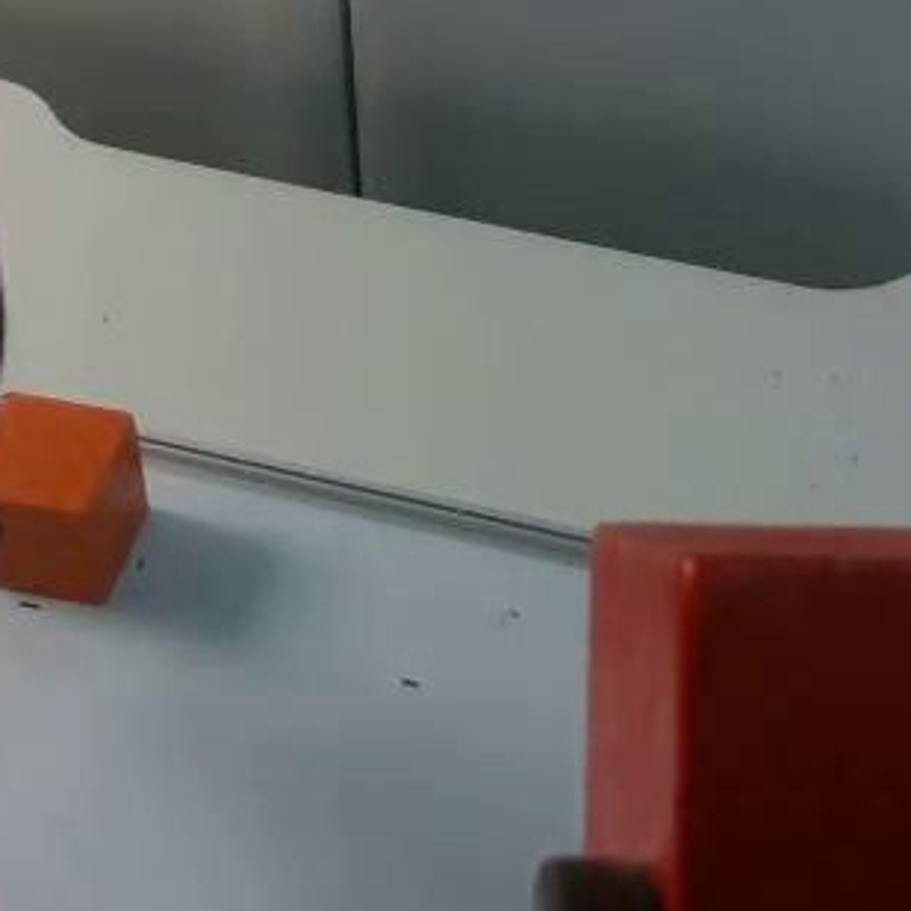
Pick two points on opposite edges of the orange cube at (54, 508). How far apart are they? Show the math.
Actual span ~ 6.9 cm
Opposite edges: (39, 595), (73, 403)
Span in pixels = sqrt((73 - 39)**2 + (595 - 403)**2) = 195 px
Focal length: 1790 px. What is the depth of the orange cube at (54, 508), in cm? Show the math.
Depth = focal length * actual span / span in pixels = 1790 * 6.9 / 195 = 63.3 cm
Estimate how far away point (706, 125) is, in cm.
76.1
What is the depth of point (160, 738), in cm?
59.6
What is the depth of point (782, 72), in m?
0.728
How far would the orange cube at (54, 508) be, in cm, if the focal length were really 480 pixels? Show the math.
Depth = focal length * actual span / span in pixels = 480 * 6.9 / 195 = 17.0 cm
